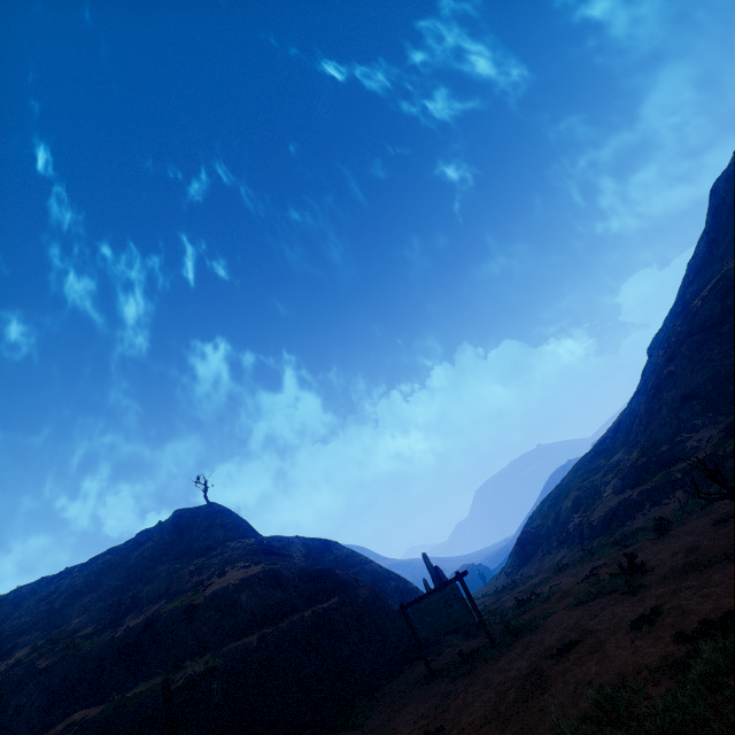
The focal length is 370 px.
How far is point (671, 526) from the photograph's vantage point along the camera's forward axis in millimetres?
15695

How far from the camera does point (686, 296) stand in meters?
36.7

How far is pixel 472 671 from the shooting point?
10.2m

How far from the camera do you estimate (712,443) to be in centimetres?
1862

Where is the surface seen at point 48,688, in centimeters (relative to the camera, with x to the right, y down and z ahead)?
(-1384, 1394, 1596)

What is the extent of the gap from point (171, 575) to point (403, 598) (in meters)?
19.7

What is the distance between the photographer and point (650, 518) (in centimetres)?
1919

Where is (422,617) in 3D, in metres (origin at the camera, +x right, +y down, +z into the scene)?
(1.94, 8.86, 13.04)

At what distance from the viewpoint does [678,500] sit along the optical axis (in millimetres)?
17578

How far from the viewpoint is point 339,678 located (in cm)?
1350

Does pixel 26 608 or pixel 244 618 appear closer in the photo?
pixel 244 618

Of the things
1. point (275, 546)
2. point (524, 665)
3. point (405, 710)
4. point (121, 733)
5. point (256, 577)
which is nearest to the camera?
point (524, 665)

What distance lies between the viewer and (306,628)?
15336 millimetres

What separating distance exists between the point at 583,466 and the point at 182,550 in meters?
45.4

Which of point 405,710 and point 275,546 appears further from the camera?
point 275,546

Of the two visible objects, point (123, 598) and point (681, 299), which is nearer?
point (123, 598)

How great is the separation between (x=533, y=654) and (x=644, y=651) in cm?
400

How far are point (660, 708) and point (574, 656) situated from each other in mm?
3941

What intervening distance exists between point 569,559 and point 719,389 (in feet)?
47.7

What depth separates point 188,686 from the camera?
952cm

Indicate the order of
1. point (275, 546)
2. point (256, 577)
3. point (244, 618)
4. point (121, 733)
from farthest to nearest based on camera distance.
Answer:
point (275, 546) → point (256, 577) → point (244, 618) → point (121, 733)

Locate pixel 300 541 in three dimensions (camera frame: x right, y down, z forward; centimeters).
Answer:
(-671, 1737, 3669)

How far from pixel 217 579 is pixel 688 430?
30.9 meters
